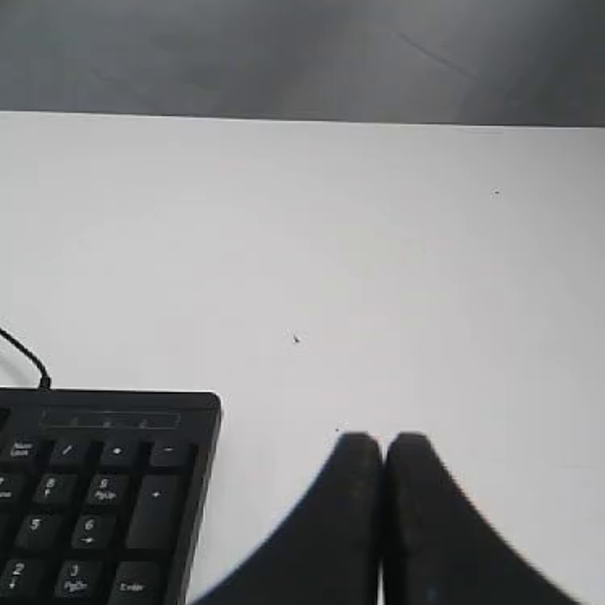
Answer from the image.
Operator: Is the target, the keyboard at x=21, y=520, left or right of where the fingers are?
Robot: left
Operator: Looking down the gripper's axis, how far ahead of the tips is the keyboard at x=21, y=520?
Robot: 5.9 inches
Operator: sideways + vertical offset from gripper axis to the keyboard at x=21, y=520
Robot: left: 5.1 inches, down: 4.0 inches
